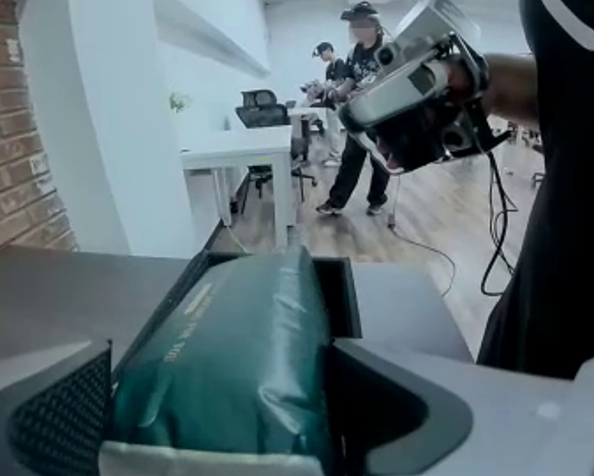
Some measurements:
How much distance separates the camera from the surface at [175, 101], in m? That's 0.997 meters.
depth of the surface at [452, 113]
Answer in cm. About 20.0 centimeters from the camera.
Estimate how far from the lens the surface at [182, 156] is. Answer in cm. It's roughly 108.4 centimeters from the lens.
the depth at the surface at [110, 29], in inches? 17.3 inches.
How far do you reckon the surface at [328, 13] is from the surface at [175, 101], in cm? The distance is about 493.1 centimeters.
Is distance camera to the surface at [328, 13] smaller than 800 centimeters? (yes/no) yes
